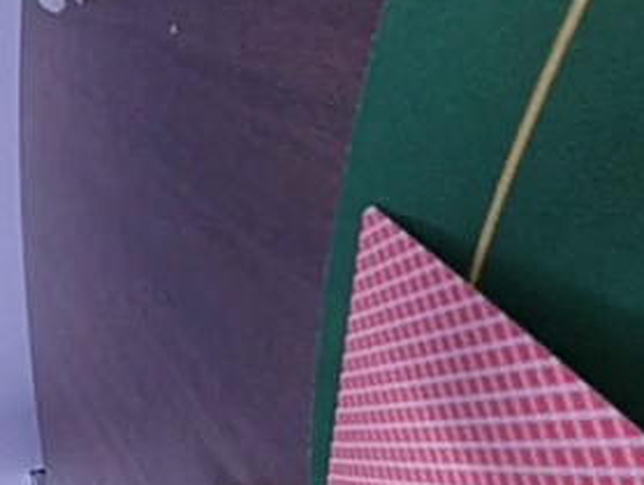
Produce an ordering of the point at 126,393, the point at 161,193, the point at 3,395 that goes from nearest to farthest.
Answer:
the point at 161,193 < the point at 126,393 < the point at 3,395

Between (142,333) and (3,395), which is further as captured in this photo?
(3,395)

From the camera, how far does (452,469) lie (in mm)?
107

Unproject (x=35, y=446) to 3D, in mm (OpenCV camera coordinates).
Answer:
(-243, 166, 617)

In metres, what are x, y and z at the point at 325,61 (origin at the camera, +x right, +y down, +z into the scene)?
(0.000, -0.033, 0.143)

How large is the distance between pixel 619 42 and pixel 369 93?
51 mm

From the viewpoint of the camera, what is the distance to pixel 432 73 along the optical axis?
0.371 feet

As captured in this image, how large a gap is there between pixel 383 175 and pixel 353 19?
29mm

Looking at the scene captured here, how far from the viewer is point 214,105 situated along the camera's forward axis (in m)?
0.189

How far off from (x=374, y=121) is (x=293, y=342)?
0.189 feet

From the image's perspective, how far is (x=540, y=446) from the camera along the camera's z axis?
8.9 cm

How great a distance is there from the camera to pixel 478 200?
0.107 m

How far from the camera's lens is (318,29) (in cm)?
14.4

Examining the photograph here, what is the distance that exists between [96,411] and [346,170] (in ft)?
0.847

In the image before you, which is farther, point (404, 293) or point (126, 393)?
point (126, 393)

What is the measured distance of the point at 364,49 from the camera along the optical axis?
5.19 inches

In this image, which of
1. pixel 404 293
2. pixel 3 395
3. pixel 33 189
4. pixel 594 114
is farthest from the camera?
pixel 3 395

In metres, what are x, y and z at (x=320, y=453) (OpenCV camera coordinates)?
(-0.001, 0.042, 0.153)

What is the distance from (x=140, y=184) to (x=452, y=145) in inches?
6.22

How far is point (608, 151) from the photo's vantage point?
0.283 ft

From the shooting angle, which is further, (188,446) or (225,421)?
(188,446)

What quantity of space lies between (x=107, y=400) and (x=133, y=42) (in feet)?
0.519

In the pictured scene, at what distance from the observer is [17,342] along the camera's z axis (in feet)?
1.858
